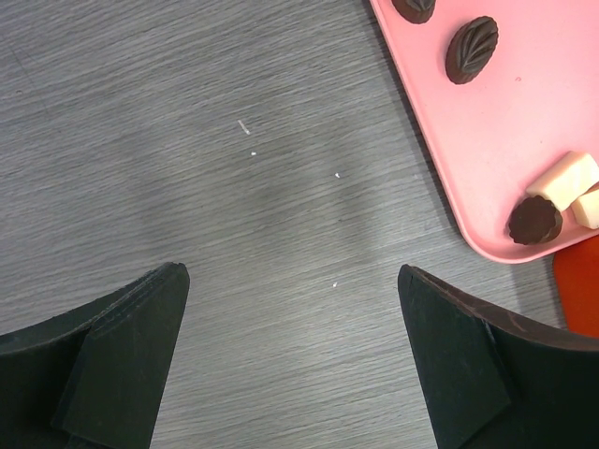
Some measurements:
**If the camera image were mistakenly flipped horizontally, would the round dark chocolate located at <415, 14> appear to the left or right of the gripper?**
Left.

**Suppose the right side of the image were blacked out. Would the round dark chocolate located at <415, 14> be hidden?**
Yes.

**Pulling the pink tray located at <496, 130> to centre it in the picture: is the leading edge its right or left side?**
Left.

